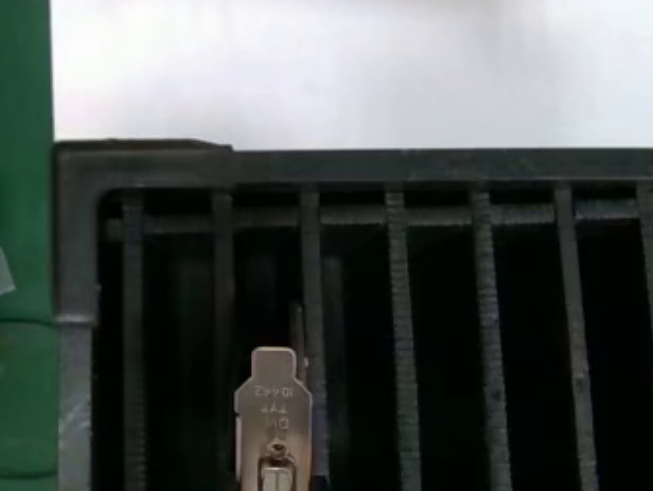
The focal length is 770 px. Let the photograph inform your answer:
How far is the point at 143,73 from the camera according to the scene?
462 mm

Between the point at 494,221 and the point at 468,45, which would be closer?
the point at 494,221

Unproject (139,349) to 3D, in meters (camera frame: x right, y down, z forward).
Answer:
(-0.077, 0.043, 0.310)

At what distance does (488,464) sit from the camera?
12.67 inches

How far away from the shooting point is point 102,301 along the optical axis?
1.018ft

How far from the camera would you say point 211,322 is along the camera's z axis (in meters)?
0.334

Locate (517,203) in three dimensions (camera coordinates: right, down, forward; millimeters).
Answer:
(84, -19, 352)

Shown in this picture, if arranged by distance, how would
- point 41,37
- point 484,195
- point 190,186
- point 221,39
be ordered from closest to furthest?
point 190,186 < point 484,195 < point 221,39 < point 41,37

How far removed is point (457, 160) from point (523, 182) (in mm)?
30

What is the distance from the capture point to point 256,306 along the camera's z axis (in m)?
0.346

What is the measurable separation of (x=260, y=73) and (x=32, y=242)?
0.739 meters

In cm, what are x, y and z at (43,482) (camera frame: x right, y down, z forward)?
(-40.1, 33.7, 105.5)

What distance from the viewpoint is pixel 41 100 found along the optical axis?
111.7 cm

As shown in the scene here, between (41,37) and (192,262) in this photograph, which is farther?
(41,37)

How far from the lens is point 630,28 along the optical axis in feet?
1.709

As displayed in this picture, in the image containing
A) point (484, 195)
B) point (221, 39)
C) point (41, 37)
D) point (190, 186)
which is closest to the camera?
point (190, 186)

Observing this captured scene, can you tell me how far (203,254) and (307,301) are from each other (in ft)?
0.166

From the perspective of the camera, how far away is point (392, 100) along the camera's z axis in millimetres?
486

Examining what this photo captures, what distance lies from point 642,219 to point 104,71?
1.015ft

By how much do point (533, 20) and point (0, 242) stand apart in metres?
0.852

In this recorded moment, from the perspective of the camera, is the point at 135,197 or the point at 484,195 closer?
the point at 135,197

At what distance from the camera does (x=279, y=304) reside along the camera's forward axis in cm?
34.7
